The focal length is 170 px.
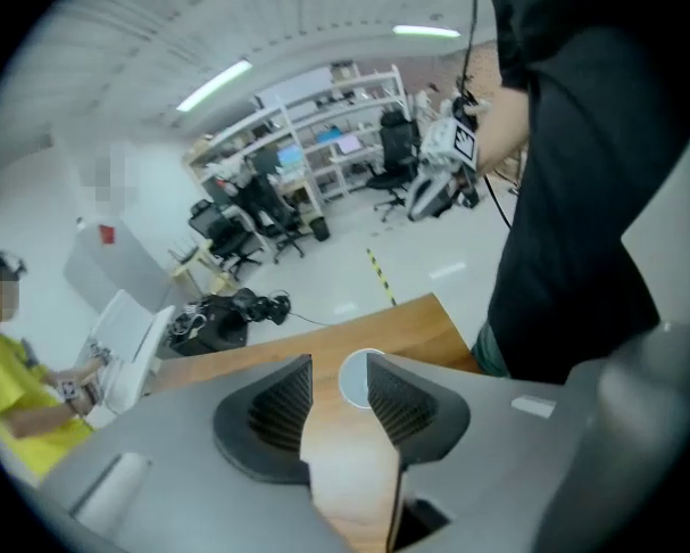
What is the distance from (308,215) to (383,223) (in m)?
1.149

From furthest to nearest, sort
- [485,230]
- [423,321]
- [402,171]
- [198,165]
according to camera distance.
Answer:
[198,165]
[402,171]
[485,230]
[423,321]

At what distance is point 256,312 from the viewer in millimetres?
1487

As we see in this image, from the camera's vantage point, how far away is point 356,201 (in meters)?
2.705

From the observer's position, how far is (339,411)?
26.0cm

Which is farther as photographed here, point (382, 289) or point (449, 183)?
point (382, 289)

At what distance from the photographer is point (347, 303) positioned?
1435 millimetres

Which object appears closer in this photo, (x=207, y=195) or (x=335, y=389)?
(x=335, y=389)

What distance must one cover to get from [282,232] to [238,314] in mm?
992

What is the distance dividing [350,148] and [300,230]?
1576 mm

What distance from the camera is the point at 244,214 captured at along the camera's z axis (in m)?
1.786

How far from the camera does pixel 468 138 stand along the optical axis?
20.4cm

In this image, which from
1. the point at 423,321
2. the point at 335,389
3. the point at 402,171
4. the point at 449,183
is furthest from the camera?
the point at 402,171

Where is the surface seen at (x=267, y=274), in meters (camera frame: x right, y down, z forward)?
(-0.981, -0.017, 2.050)

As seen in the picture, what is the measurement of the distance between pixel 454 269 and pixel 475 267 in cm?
19.3

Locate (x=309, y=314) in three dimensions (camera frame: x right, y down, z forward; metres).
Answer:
(-0.306, 0.335, 1.457)

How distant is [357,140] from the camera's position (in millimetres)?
2329

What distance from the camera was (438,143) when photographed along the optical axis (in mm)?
231

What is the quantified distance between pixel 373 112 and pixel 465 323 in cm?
413.7

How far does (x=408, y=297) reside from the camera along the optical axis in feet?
4.251

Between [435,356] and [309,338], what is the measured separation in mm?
269

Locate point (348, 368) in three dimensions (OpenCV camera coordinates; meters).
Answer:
(0.006, 0.135, 0.236)

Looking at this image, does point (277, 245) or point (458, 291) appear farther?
point (277, 245)
